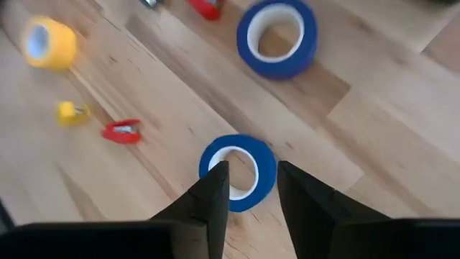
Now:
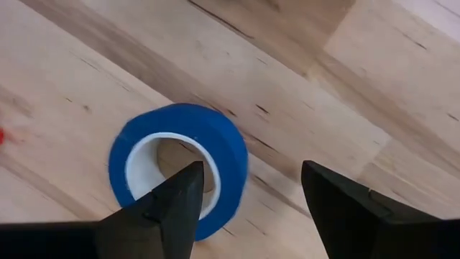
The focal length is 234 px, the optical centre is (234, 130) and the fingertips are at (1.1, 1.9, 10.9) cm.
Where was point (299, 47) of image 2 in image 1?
[313, 113]
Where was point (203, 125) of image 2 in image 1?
[254, 147]
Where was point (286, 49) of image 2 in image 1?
[306, 113]
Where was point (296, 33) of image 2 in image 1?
[312, 106]
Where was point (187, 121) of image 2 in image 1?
[247, 143]
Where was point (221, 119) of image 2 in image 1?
[264, 146]
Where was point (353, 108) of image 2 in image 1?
[342, 152]
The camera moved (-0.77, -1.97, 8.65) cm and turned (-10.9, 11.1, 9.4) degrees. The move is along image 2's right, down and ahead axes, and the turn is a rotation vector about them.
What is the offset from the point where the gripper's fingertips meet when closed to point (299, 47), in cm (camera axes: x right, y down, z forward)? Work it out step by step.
In image 1: (313, 113)
Lens distortion: small
With the camera's turn undone = (313, 113) rotated by (10.9, -11.1, -9.4) degrees = (260, 60)
Disparity in x = 260 − 299 = -39 px
Pixels from centre = 260 − 234 = 26 px
Depth = (focal length × move right − pixels from centre × move ahead) / disparity = (234 × (-0.77) − 26 × 8.65) / (-39) = (-180.18 − 224.9) / (-39) = -405.08 / (-39) = 10.4 cm
Right of the camera = (x − centre x) × depth / focal length = (299 − 234) × 10.4 / 234 = 2.9 cm
Down from the camera = (y − centre y) × depth / focal length = (47 − 130) × 10.4 / 234 = -3.7 cm
From the fingertips = (right, down, depth) − fingertips = (2.9, -3.7, 10.4) − (1.1, 1.9, 10.9) = (1.8, -5.6, -0.5) cm
Between the fingers? no
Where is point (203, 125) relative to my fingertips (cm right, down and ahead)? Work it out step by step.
In image 1: (254, 147)
Lens distortion: small
With the camera's turn undone = (254, 147) rotated by (10.9, -11.1, -9.4) degrees = (207, 103)
Disparity in y = 103 − 125 = -22 px
Pixels from centre = 103 − 130 = -27 px
Depth = (focal length × move down − pixels from centre × move ahead) / disparity = (234 × (-1.97) − (-27) × 8.65) / (-22) = (-460.98 − (-233.55)) / (-22) = -227.43 / (-22) = 10.3 cm
Right of the camera = (x − centre x) × depth / focal length = (203 − 234) × 10.3 / 234 = -1.4 cm
Down from the camera = (y − centre y) × depth / focal length = (125 − 130) × 10.3 / 234 = -0.2 cm
From the fingertips = (right, down, depth) − fingertips = (-1.4, -0.2, 10.3) − (1.1, 1.9, 10.9) = (-2.5, -2.1, -0.6) cm
Between the fingers? no
